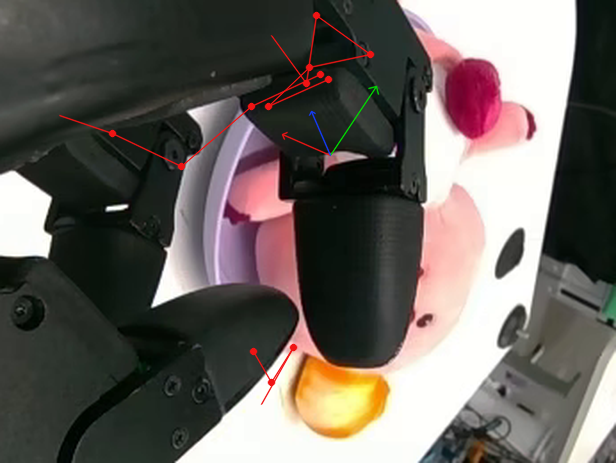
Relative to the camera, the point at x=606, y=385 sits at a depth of 1.242m.
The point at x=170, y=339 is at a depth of 0.107m.
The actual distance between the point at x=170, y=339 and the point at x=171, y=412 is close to 0.011m.
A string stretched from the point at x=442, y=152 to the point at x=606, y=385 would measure 1.101m.
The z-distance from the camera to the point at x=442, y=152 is 0.299m.
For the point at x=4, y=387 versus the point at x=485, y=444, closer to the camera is the point at x=4, y=387.
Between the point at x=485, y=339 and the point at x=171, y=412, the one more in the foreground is the point at x=171, y=412.
